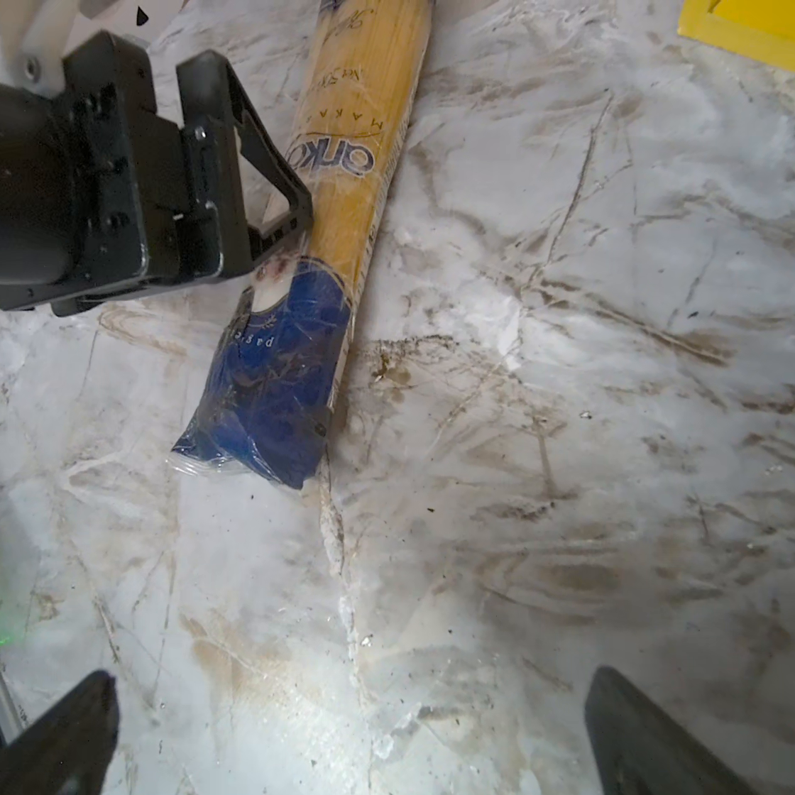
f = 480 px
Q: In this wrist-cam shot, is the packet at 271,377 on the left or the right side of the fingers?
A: Left
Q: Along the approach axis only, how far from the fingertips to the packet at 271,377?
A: 5.3 inches
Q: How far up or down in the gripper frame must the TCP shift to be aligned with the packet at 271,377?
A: Up 0.4 inches
